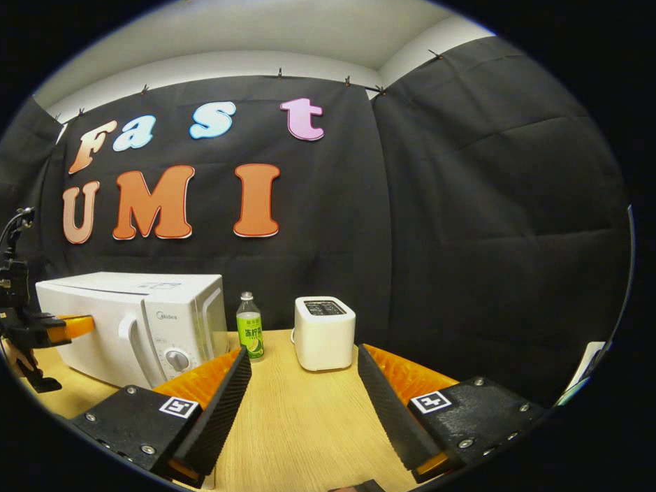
In this image, the depth of the point at (361,327) is roughly 87.4 cm.
From the point at (395,126) to the point at (361,327) it is 105.7 cm.
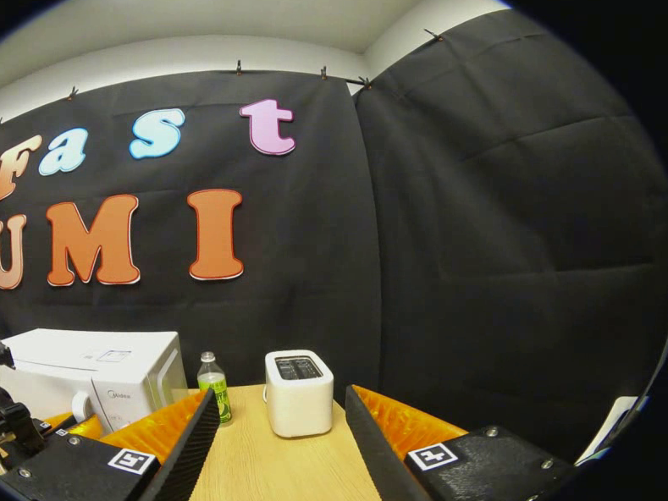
In this image, the depth of the point at (395,423) is roughly 10.2 cm.
From the point at (395,423) to the point at (160,256) it is 78.4 cm.
